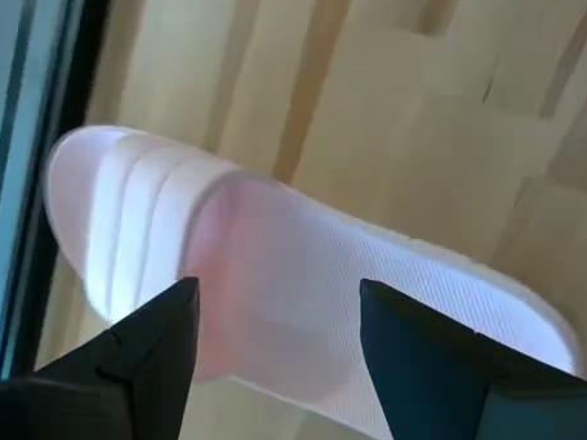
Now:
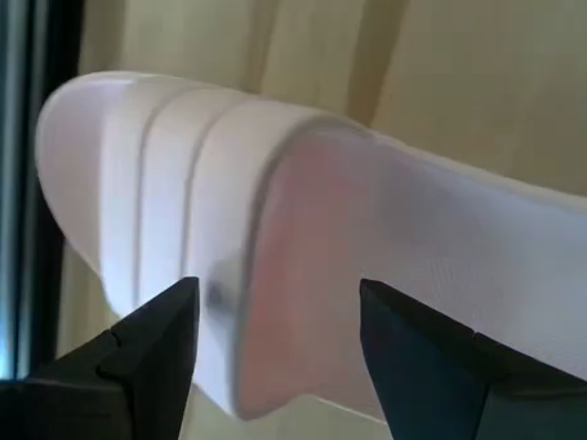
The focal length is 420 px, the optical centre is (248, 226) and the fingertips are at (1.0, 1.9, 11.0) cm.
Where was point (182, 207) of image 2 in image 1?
[144, 233]
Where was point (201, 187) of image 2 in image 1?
[156, 218]
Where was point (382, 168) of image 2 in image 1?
[280, 208]
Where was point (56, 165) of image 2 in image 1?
[58, 195]
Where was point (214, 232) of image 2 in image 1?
[161, 253]
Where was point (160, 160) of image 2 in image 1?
[134, 196]
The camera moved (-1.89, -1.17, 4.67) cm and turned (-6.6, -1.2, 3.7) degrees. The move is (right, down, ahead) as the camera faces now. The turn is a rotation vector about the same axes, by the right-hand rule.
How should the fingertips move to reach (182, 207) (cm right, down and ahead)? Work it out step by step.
Match in image 1: (144, 233)
Lens distortion: small
Without the rotation = (144, 233) rotated by (6.6, 1.2, -3.7) degrees = (152, 191)
Shift in x = 152 - 182 = -30 px
Pixels from centre = 152 - 248 = -96 px
Depth = (focal length * move right - pixels from centre * move ahead) / shift = (420 * (-1.89) - (-96) * 4.67) / (-30) = (-793.8 - (-448.32)) / (-30) = -345.48 / (-30) = 11.5 cm
Right of the camera = (x - centre x) * depth / focal length = (182 - 248) * 11.5 / 420 = -1.8 cm
Down from the camera = (y - centre y) * depth / focal length = (207 - 226) * 11.5 / 420 = -0.5 cm
Offset = (right, down, depth) - fingertips = (-1.8, -0.5, 11.5) - (1.0, 1.9, 11.0) = (-2.8, -2.4, 0.5) cm
Between the fingers? no
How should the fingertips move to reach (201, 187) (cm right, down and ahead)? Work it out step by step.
Match in image 1: (156, 218)
Lens distortion: small
Without the rotation = (156, 218) rotated by (6.6, 1.2, -3.7) degrees = (163, 175)
Shift in x = 163 - 201 = -38 px
Pixels from centre = 163 - 248 = -85 px
Depth = (focal length * move right - pixels from centre * move ahead) / shift = (420 * (-1.89) - (-85) * 4.67) / (-38) = (-793.8 - (-396.95)) / (-38) = -396.85 / (-38) = 10.4 cm
Right of the camera = (x - centre x) * depth / focal length = (201 - 248) * 10.4 / 420 = -1.2 cm
Down from the camera = (y - centre y) * depth / focal length = (187 - 226) * 10.4 / 420 = -1.0 cm
Offset = (right, down, depth) - fingertips = (-1.2, -1.0, 10.4) - (1.0, 1.9, 11.0) = (-2.2, -2.9, -0.6) cm
Between the fingers? no
